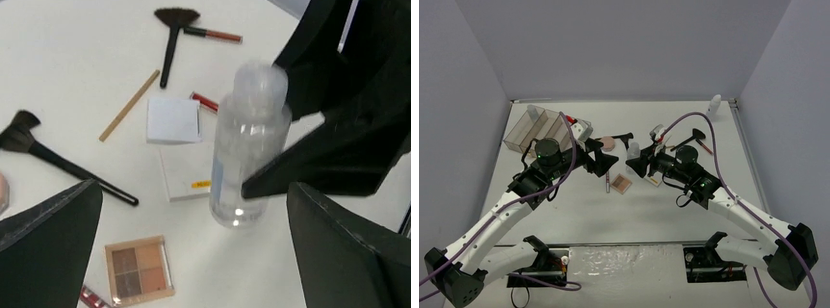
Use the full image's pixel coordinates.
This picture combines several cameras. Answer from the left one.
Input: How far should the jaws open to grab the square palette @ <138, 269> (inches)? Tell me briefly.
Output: Edge to edge, the square palette @ <138, 269> spans 2.5in.
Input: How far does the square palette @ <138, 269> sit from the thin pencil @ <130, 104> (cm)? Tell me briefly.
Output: Between the thin pencil @ <130, 104> and the square palette @ <138, 269>, the distance is 23.5cm.
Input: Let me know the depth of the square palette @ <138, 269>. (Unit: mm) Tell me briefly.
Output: From the lens, the square palette @ <138, 269> is about 415mm away.
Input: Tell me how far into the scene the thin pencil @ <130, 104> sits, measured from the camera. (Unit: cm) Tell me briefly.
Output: The camera is separated from the thin pencil @ <130, 104> by 54.0cm.
